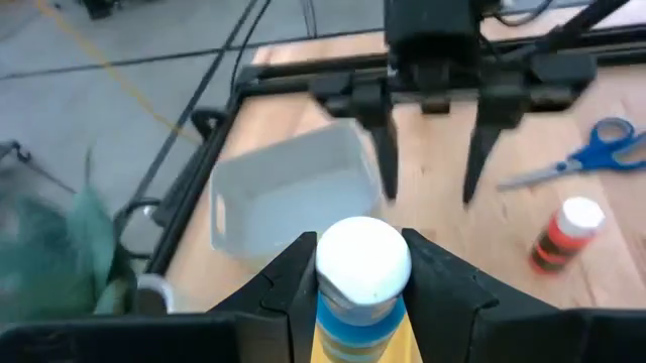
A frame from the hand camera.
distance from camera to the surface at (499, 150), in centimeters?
43.6 centimeters
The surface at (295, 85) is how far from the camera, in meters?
0.610 meters
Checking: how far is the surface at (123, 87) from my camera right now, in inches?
107.8 inches
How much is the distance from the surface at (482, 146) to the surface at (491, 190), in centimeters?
21.2 centimeters
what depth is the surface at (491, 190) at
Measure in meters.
0.404 meters
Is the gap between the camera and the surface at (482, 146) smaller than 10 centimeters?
nope
